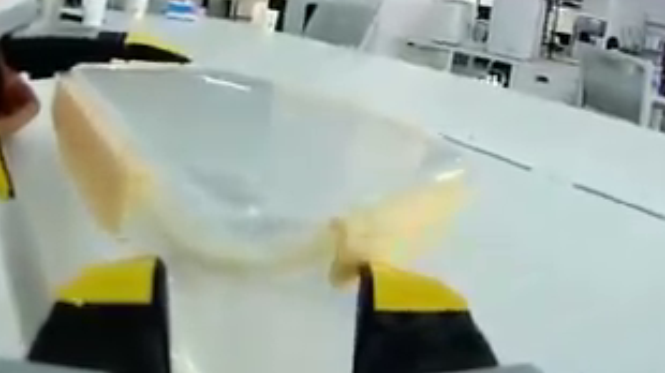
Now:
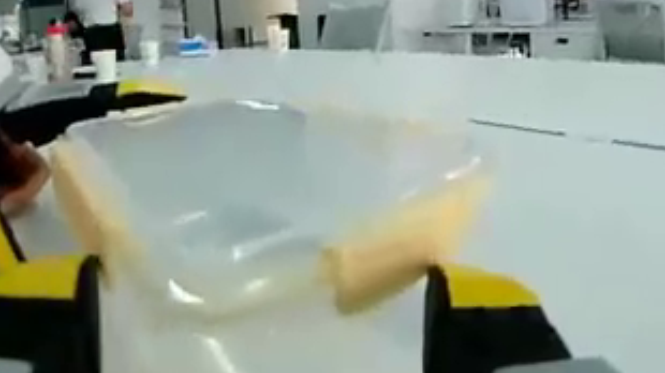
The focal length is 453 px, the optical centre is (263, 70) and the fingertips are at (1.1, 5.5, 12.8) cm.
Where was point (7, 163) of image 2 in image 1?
out of view
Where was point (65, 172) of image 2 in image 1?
[76, 109]
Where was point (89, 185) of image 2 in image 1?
[105, 126]
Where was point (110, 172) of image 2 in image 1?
[122, 117]
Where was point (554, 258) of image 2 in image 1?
[501, 279]
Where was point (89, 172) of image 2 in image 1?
[102, 114]
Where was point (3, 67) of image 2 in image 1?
out of view
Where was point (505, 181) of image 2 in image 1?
[478, 196]
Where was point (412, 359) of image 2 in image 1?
[353, 353]
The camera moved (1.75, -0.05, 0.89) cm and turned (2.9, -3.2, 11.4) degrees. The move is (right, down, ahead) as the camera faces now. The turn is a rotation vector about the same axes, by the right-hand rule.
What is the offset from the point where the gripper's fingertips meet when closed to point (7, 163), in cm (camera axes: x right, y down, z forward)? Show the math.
Same point in image 1: out of view, so can't triangulate
Depth ≈ 25.4 cm
Right of the camera ≈ -16.5 cm
Down from the camera ≈ 6.0 cm
Offset = (right, down, depth) - fingertips = (-16.5, 6.0, 25.4) - (1.1, 5.5, 12.8) = (-17.6, 0.5, 12.6) cm
Between the fingers? no
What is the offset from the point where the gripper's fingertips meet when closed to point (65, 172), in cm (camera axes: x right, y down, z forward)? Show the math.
Same point in image 1: (76, 109)
Lens distortion: too large to triangulate
Depth ≈ 15.9 cm
Right of the camera ≈ -7.6 cm
Down from the camera ≈ 3.9 cm
Offset = (right, down, depth) - fingertips = (-7.6, 3.9, 15.9) - (1.1, 5.5, 12.8) = (-8.7, -1.6, 3.1) cm
Between the fingers? no
